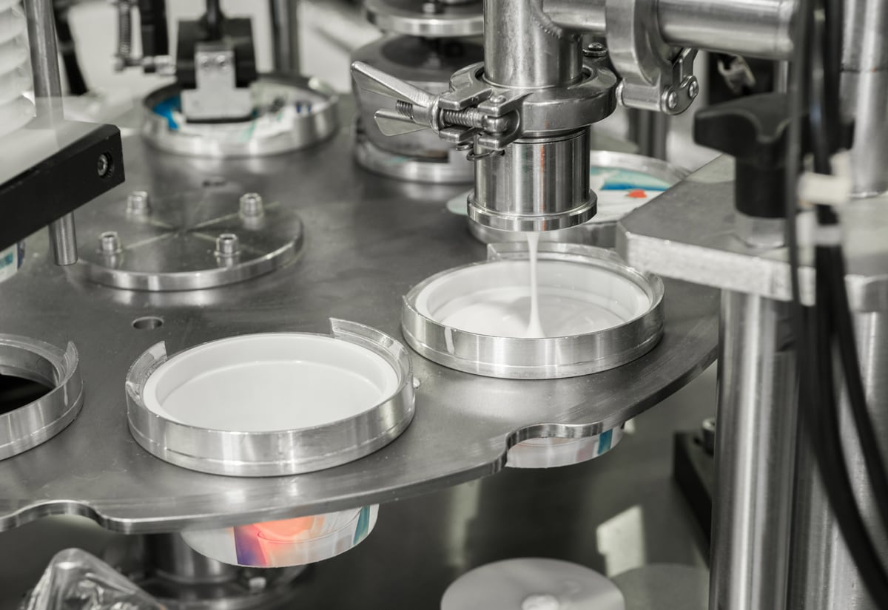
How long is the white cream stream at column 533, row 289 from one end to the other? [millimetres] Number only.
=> 58
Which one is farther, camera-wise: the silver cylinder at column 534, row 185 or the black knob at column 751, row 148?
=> silver cylinder
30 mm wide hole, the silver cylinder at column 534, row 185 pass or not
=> No.
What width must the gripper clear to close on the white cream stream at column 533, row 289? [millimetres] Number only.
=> 4
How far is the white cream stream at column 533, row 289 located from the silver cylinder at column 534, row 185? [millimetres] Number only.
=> 109
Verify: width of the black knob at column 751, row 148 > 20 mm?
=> Yes.
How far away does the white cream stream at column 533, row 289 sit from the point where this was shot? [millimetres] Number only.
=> 1033
